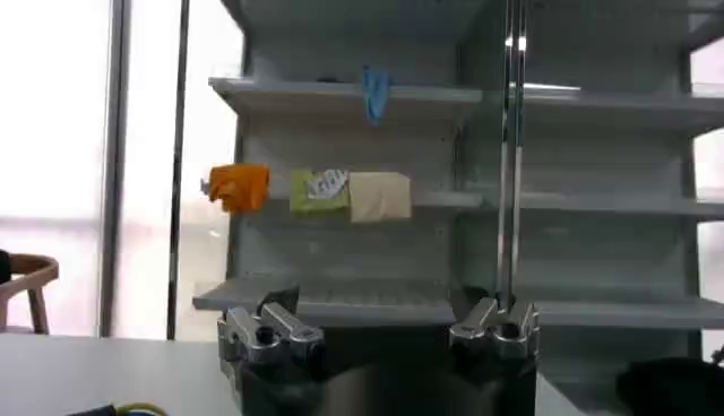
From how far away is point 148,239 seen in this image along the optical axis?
1.803 metres

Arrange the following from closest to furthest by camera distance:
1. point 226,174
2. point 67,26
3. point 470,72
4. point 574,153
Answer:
point 226,174 < point 470,72 < point 574,153 < point 67,26

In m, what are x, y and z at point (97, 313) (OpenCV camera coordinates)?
(-1.305, 0.478, 1.801)

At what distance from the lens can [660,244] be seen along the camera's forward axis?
152.5 cm

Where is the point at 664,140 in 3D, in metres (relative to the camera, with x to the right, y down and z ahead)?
(1.259, -0.314, 1.563)

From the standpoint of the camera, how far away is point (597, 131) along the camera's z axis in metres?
1.553

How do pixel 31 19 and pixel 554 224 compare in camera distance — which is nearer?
pixel 554 224

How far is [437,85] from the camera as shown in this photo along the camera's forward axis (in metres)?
1.591

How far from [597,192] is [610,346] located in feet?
2.036

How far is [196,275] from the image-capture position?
1.537m

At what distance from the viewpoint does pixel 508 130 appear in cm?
106.8

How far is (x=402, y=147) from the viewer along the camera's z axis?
5.172ft

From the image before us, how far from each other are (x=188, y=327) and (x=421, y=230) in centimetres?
97.9

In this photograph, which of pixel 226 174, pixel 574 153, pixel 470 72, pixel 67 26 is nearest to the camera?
pixel 226 174

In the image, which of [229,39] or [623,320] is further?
[229,39]

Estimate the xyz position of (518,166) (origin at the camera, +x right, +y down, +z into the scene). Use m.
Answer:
(0.432, -0.137, 1.060)

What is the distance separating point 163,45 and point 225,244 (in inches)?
41.62

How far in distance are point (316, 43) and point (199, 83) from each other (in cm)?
60.2

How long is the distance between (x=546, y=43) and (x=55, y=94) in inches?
89.48

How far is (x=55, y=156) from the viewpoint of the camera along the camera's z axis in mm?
1830

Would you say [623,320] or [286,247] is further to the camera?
[286,247]

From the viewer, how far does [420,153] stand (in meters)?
1.576

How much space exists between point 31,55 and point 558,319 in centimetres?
258.8
